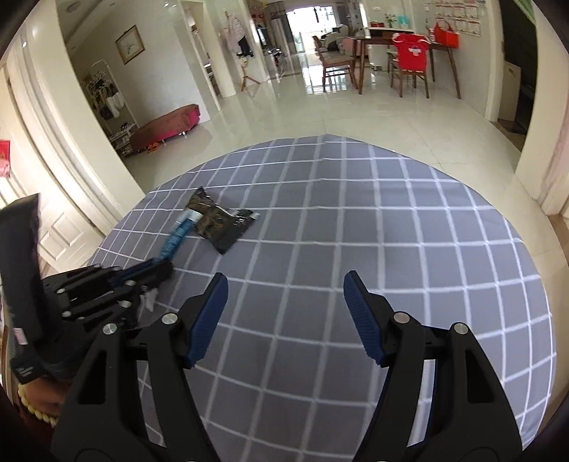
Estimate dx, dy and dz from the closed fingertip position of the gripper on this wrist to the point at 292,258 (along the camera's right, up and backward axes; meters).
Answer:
(0.003, 0.010, -0.024)

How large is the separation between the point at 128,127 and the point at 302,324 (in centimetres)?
375.3

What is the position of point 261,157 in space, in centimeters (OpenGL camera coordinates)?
(-3.0, 7.4, -25.3)

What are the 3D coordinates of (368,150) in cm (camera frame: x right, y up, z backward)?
(8.8, 7.4, -21.4)

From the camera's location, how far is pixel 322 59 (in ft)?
7.151

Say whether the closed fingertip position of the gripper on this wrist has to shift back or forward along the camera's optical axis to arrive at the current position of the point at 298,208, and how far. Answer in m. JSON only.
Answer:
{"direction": "forward", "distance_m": 0.054}

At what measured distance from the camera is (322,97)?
230.8cm

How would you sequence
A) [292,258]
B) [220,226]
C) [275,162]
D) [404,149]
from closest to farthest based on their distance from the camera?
1. [292,258]
2. [220,226]
3. [275,162]
4. [404,149]

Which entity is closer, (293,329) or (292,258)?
(293,329)

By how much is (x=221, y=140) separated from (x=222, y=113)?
1.012 metres

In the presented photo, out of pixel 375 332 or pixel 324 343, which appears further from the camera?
pixel 324 343

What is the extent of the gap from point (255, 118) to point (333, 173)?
93.32 inches

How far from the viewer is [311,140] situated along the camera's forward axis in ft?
0.833

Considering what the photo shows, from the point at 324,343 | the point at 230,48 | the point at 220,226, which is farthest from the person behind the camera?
the point at 230,48

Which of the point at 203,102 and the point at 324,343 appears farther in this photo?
the point at 203,102

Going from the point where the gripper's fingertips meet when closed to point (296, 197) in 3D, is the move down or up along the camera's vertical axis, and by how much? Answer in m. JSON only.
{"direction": "up", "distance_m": 0.056}

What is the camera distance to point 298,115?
6.746 ft

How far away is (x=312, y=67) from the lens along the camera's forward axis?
11.889 ft

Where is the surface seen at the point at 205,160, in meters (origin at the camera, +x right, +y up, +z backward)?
(-0.745, 0.542, -1.871)

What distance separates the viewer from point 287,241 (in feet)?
0.536

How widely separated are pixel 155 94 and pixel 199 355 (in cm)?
341.7

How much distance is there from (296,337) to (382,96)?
8.773 ft

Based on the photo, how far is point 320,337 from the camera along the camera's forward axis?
11.1cm

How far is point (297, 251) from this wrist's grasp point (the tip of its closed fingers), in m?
0.030

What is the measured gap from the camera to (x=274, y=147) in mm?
263

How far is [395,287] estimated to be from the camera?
0.119 metres

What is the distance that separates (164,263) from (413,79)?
332.7 cm
